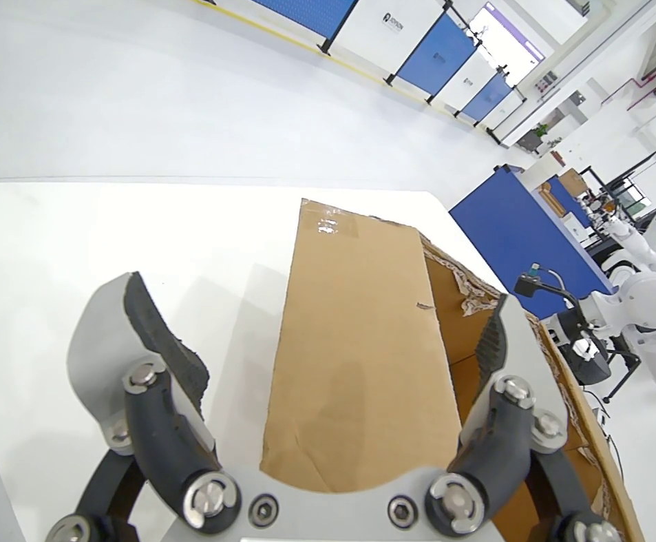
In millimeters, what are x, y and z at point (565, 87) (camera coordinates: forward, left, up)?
(5187, -3859, 2994)

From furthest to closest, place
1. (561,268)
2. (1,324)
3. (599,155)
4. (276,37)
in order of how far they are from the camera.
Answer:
(599,155) > (276,37) > (561,268) > (1,324)

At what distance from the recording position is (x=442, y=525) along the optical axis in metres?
0.06

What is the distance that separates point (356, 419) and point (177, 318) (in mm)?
212

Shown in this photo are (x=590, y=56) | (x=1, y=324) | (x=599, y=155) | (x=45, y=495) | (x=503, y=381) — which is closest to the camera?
(x=503, y=381)

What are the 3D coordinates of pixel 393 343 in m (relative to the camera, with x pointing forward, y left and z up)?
(0.188, -0.038, -0.041)

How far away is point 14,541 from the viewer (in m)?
0.16

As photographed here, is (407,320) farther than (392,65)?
No

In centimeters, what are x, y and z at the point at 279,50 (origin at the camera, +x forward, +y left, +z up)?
(270.8, 40.2, 180.9)

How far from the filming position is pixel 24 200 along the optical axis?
27.4 cm

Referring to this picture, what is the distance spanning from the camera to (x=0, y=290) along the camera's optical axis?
0.745 ft

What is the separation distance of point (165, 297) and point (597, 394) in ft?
12.22

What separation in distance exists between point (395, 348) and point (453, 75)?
229.27 inches

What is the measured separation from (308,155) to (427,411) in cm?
203.8

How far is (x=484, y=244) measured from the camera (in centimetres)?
117.4

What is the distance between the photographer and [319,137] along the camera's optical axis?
225.7 cm

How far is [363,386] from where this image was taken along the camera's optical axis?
6.44 inches

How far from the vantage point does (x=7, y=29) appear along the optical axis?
1.17 meters

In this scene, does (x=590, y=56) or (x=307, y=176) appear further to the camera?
(x=590, y=56)

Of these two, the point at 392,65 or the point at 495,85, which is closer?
the point at 392,65

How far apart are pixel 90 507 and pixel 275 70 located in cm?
284.9

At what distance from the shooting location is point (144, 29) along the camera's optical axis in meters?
1.71

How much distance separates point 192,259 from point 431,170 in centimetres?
339.6
